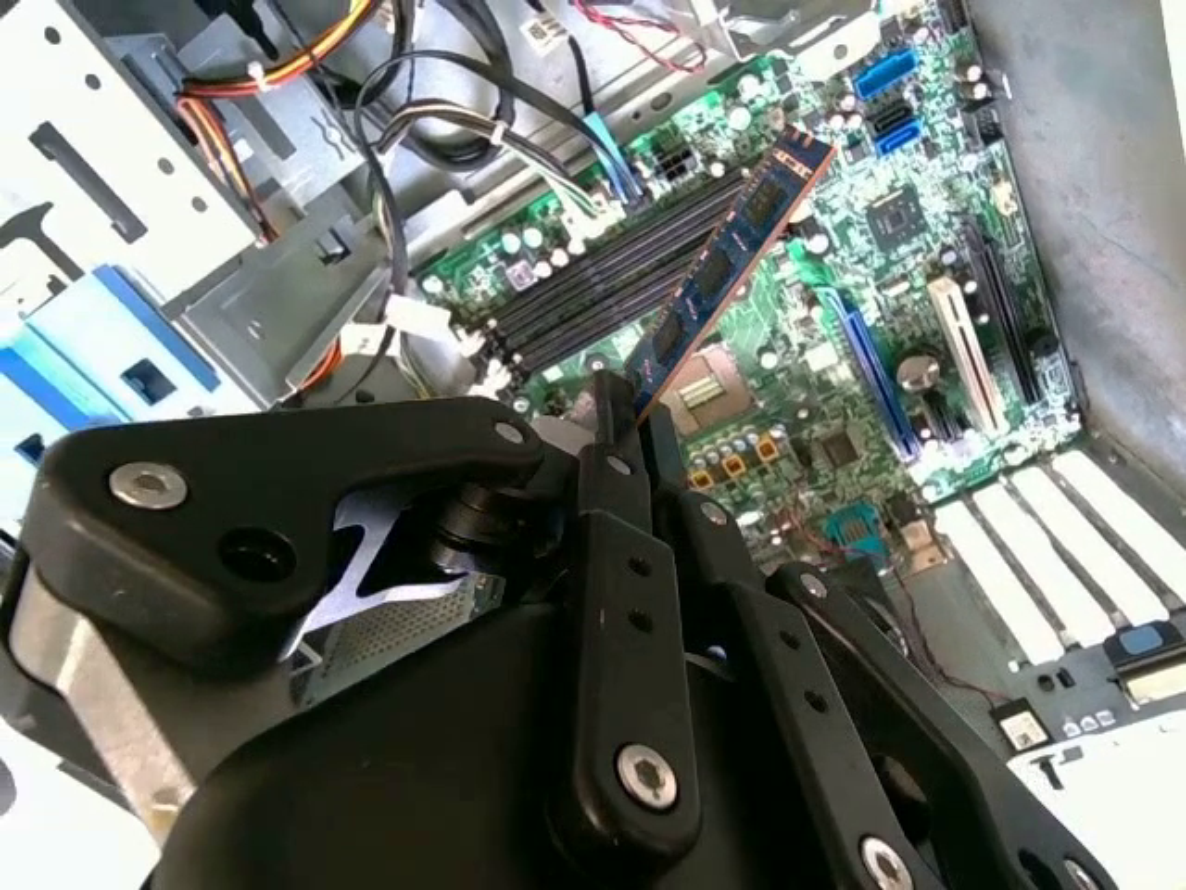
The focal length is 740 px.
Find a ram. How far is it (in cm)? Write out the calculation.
Position in the image: (732, 260)
Edge pixels: (636, 396), (810, 138)
Apparent size = sqrt((810 - 636)**2 + (396 - 138)**2) = 311 px
Actual size ~ 5.9 cm
Distance = focal length * actual size / apparent size = 740 * 5.9 / 311 = 14.0 cm
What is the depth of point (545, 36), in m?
0.273
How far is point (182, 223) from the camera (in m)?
0.175
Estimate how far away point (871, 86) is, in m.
0.285
